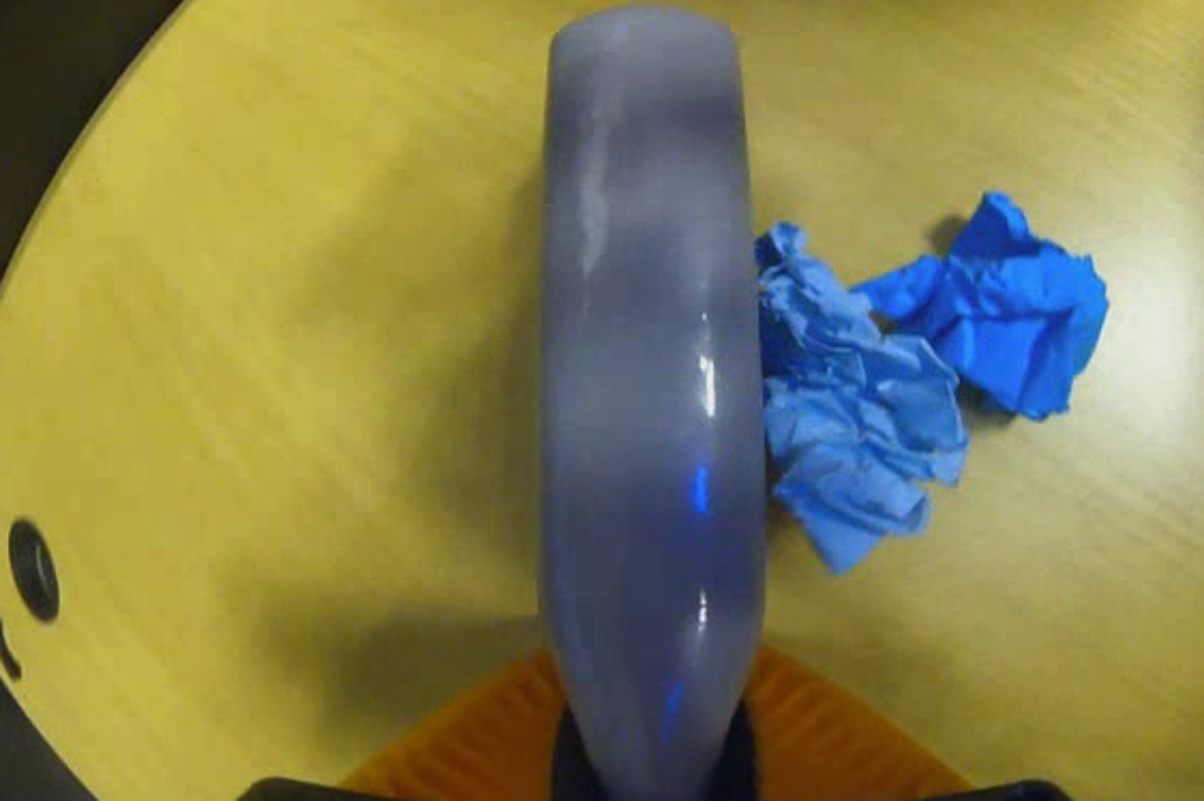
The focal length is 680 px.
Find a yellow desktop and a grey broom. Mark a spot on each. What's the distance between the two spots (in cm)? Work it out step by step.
Yellow desktop: pixel (298, 283), depth ~ 18.4 cm
Grey broom: pixel (650, 367), depth ~ 11.0 cm
Gap across the image ~ 10.9 cm
Depth gap = 18.4 - 11.0 = 7.4 cm
Total distance = sqrt(gap across the image**2 + depth gap**2) = sqrt(10.9**2 + 7.4**2) = 13.2 cm
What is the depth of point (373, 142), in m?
0.188
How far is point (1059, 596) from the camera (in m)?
0.136
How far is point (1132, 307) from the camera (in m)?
0.144
